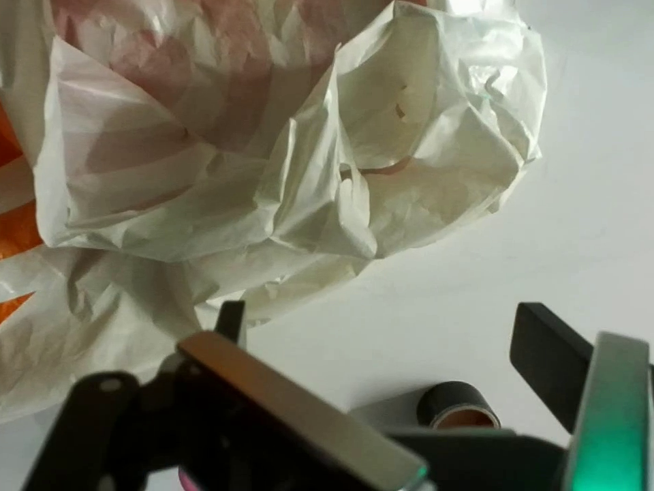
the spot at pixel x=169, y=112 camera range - 27.2 cm
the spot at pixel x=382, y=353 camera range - 32.5 cm
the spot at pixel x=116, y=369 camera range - 25.4 cm
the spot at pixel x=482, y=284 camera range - 32.0 cm
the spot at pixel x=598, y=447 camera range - 8.4 cm
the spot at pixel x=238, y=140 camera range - 28.1 cm
